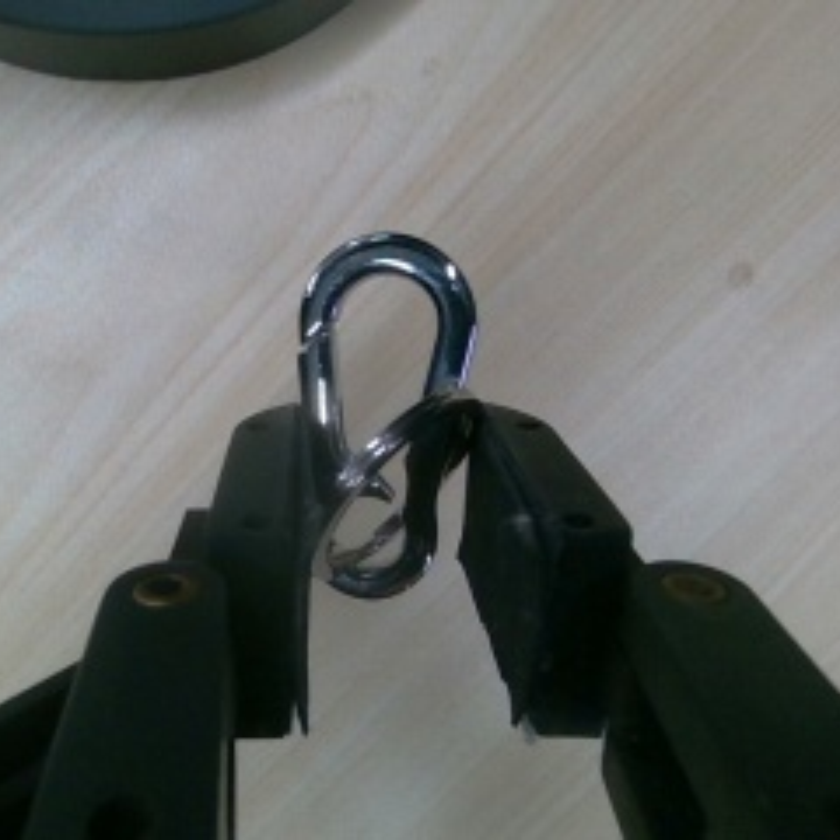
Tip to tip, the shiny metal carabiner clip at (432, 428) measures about 5.1 centimeters.
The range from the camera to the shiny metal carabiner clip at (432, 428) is 10.1 centimeters.
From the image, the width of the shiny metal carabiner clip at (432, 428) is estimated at 2.1 centimeters.
